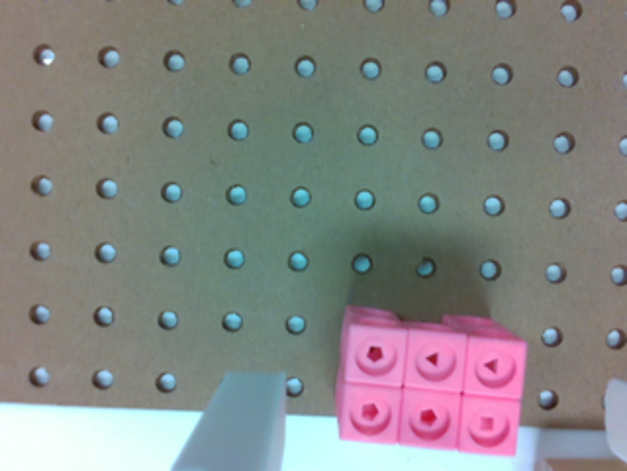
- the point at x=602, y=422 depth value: 9.3 inches
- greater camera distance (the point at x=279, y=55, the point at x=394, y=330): the point at x=279, y=55
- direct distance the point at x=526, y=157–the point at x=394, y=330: 3.5 inches
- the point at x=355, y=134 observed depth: 9.1 inches
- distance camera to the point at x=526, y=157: 9.1 inches
